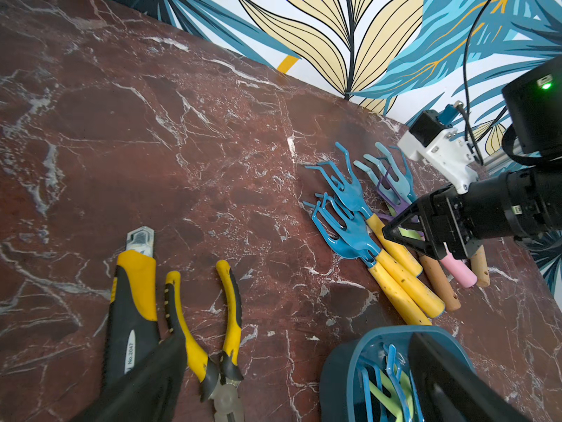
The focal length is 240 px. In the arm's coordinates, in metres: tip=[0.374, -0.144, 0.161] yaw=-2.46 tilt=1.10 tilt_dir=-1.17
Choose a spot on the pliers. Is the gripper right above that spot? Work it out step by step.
Pliers: pixel (219, 380)
Going straight down, the gripper lands at: (220, 357)
Offset right in the image ~ 0.002 m
Offset up in the image ~ -0.015 m
Image right, in the arm's axes = (cos(yaw), sin(yaw)) = (cos(-2.46), sin(-2.46)) = (-0.777, -0.630)
Image up, in the arm's axes = (-sin(yaw), cos(yaw)) = (0.630, -0.777)
Move = offset right * image right + offset up * image up = 0.002 * (-0.777, -0.630) + (-0.015) * (0.630, -0.777) = (-0.011, 0.010) m
Target = tip + move = (0.374, -0.144) + (-0.011, 0.010) = (0.363, -0.134) m
Distance to move = sqrt((-0.011)**2 + 0.010**2) = 0.015 m
Lined up (within 0.02 m)? 0.015 < 0.02, so yes
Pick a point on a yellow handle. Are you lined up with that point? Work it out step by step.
Yellow handle: pixel (429, 302)
Going straight down, the gripper lands at: (220, 357)
Offset right in the image ~ 0.247 m
Offset up in the image ~ 0.058 m
Image right, in the arm's axes = (cos(yaw), sin(yaw)) = (cos(-2.46), sin(-2.46)) = (-0.777, -0.630)
Image up, in the arm's axes = (-sin(yaw), cos(yaw)) = (0.630, -0.777)
Move = offset right * image right + offset up * image up = 0.247 * (-0.777, -0.630) + 0.058 * (0.630, -0.777) = (-0.155, -0.201) m
Target = tip + move = (0.374, -0.144) + (-0.155, -0.201) = (0.219, -0.345) m
Distance to move = sqrt((-0.155)**2 + (-0.201)**2) = 0.254 m
Lined up (within 0.02 m)? 0.254 >= 0.02, so no
